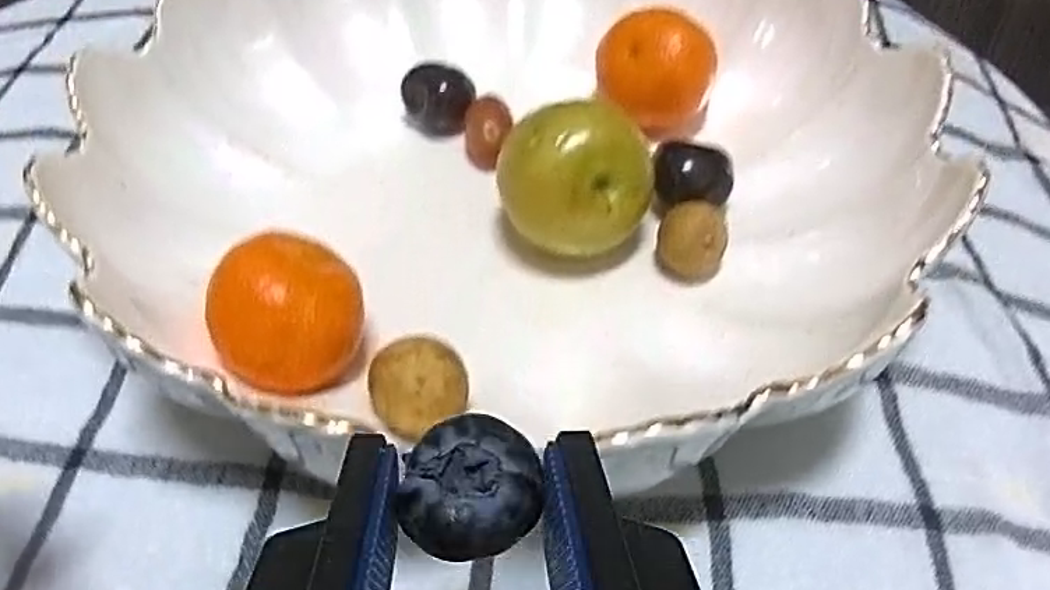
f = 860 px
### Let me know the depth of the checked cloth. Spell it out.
nineteen centimetres

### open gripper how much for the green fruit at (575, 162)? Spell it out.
five centimetres

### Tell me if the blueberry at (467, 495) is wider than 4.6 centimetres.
no

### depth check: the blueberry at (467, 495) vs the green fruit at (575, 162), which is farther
the green fruit

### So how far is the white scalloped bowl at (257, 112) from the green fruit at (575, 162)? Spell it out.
fourteen centimetres

